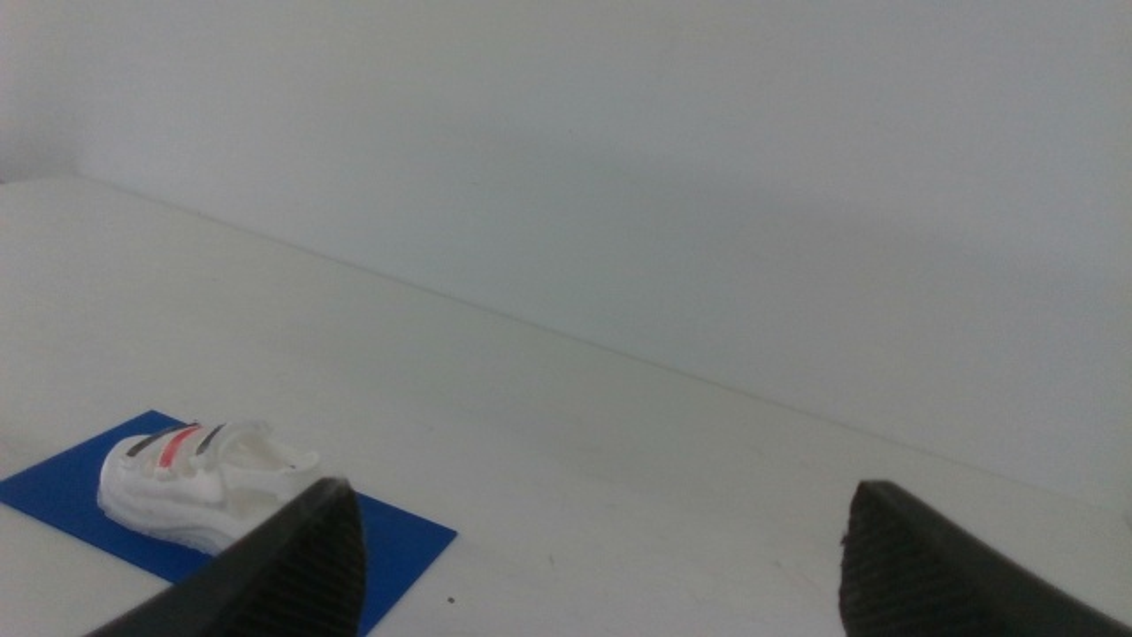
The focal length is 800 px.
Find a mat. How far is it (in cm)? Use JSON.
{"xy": [398, 542], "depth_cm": 39.8}
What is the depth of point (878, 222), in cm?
59.1
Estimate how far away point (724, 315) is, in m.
0.650
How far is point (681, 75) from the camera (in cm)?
61.1
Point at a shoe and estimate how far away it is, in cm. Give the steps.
Pixel: (191, 478)
Edges: (207, 425), (207, 552)
Span in the image = 552 - 425 = 127 px
Real span ≈ 5.8 cm
Distance = focal length × real span / span in the image = 800 × 5.8 / 127 = 36.5 cm
